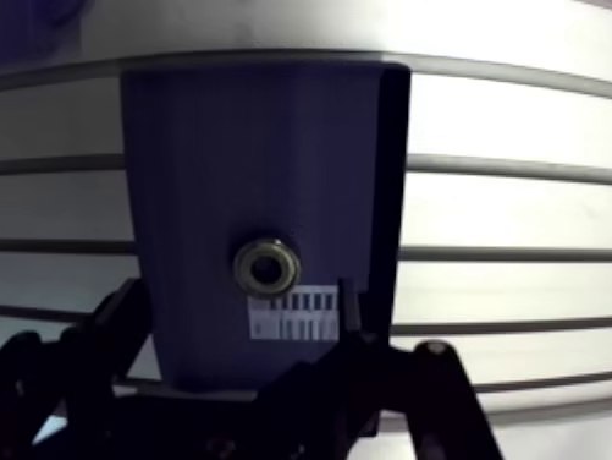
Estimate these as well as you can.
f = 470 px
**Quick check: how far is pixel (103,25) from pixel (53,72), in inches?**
approximately 1.6in

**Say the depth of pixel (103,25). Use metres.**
approximately 0.205m

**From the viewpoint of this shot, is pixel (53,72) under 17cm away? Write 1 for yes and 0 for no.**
0

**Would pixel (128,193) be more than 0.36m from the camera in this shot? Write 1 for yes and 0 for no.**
0

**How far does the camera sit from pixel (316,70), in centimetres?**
approximately 20.7cm

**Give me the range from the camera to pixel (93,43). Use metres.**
approximately 0.208m

